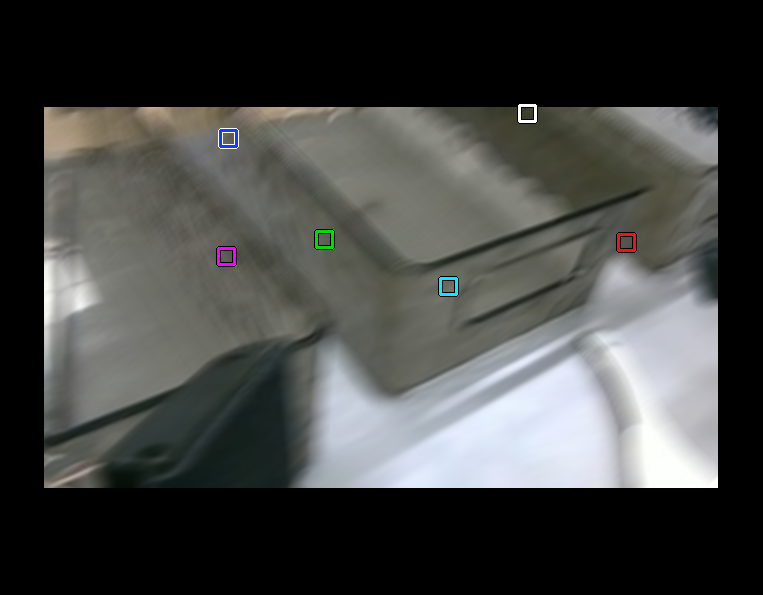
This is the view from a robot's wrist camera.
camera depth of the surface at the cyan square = 23 cm
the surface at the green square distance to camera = 26 cm
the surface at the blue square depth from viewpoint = 32 cm
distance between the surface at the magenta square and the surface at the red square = 24 cm
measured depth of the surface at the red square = 36 cm
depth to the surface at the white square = 34 cm
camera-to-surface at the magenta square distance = 25 cm
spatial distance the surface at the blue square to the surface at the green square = 9 cm
